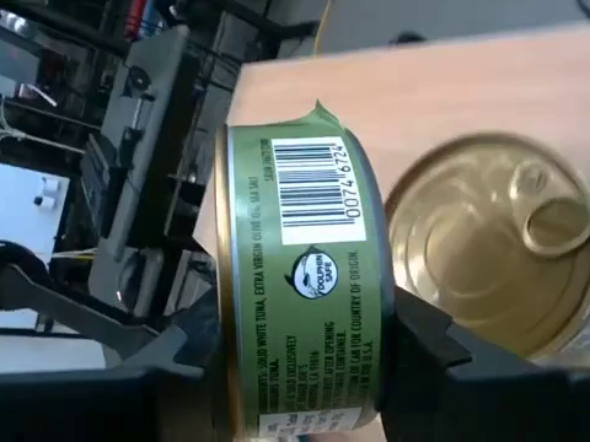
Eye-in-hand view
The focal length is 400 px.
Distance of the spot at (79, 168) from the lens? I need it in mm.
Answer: Somewhere near 2900 mm.
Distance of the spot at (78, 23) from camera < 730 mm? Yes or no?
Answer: no
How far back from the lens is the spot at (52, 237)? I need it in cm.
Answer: It's 276.4 cm away.
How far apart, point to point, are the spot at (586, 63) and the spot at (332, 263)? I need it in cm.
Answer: Just about 14.9 cm.
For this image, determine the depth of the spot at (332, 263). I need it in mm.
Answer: 78 mm or so.
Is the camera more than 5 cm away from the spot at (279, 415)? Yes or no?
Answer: yes
